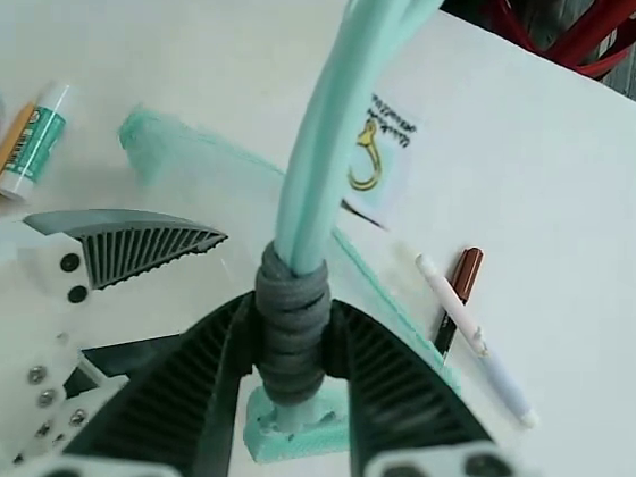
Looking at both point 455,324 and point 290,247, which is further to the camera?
point 455,324

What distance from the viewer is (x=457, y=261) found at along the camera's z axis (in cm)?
38.1

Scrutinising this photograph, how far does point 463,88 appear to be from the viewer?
41.9cm

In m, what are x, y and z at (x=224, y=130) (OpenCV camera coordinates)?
(-0.066, -0.076, 0.360)

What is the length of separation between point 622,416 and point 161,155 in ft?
1.25

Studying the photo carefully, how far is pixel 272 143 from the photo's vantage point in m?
0.37

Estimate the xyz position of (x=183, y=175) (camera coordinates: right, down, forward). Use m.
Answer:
(-0.091, -0.043, 0.346)

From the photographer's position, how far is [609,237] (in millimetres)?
416

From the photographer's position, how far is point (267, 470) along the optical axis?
1.041 feet

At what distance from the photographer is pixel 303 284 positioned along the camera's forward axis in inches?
4.69

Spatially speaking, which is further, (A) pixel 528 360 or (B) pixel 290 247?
(A) pixel 528 360

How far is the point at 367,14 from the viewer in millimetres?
99

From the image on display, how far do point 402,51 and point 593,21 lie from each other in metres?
0.81

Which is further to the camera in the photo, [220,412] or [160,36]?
[160,36]

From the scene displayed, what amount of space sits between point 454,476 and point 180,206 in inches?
11.54

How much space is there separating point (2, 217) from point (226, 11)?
21.1 cm

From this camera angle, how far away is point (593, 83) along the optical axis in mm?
452

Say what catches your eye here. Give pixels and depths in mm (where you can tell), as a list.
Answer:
- green label (33,139): 309 mm
- white pen (494,366): 363 mm
- grey wound cord collar (290,343)
